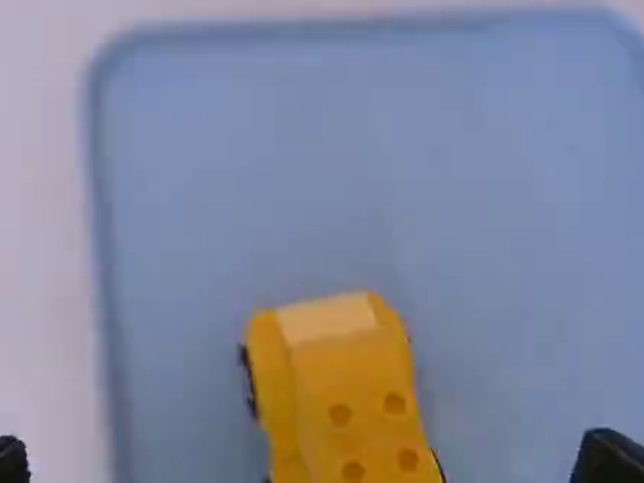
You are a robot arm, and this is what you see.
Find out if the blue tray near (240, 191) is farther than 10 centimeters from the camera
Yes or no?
Yes.
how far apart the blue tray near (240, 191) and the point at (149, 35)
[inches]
Around 3.3 inches.
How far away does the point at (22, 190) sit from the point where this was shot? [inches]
Roughly 8.9 inches from the viewpoint.
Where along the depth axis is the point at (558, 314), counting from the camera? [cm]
24.4 centimeters or so.
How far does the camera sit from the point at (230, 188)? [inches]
9.3 inches from the camera.
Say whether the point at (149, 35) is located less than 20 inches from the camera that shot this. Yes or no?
Yes.
